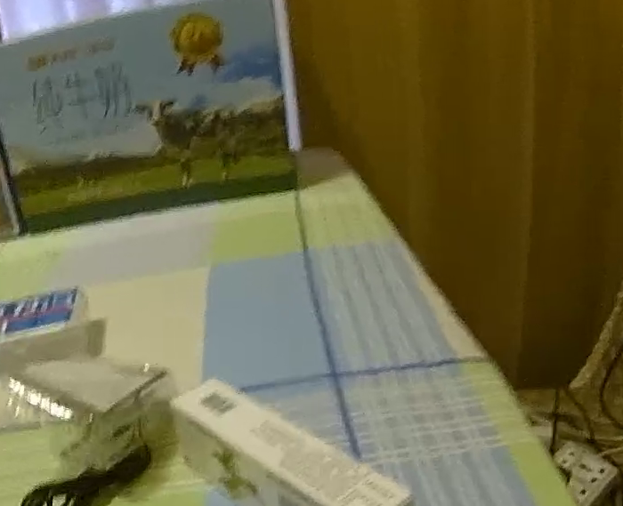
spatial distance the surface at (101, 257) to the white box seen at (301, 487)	38.3 cm
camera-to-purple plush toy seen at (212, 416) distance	Can't see any purple plush toy
